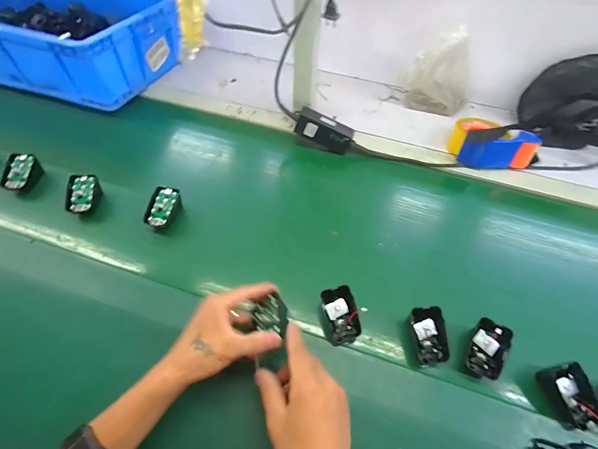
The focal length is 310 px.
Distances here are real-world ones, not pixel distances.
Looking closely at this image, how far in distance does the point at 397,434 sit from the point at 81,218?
574mm

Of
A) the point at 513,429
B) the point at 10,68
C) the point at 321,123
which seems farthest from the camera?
the point at 10,68

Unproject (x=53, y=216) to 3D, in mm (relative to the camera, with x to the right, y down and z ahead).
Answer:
(-451, -15, 584)

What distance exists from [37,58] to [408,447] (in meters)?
0.949

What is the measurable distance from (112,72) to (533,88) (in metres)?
0.919

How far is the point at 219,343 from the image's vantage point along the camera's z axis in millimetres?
334

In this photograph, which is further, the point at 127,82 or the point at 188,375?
the point at 127,82

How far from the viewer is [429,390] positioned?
377mm

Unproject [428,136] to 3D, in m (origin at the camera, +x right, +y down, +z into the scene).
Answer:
(0.291, -0.197, 0.677)

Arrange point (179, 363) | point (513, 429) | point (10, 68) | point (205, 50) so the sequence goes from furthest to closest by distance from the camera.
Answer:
point (205, 50) → point (10, 68) → point (513, 429) → point (179, 363)

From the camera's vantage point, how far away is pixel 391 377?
38.2 centimetres

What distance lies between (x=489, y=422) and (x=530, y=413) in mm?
59

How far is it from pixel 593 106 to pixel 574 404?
637 millimetres

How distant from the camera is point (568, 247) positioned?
0.512 metres

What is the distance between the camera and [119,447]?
11.80 inches

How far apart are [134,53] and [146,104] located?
107 millimetres

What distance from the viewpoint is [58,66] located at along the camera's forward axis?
2.114ft

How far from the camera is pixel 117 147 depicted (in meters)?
0.720

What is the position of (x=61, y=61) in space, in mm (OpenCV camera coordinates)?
(-477, -330, 637)

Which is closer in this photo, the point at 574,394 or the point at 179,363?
the point at 179,363

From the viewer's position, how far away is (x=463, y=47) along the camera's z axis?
0.674 meters

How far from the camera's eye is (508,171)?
0.612 m

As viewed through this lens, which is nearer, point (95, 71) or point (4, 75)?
point (95, 71)
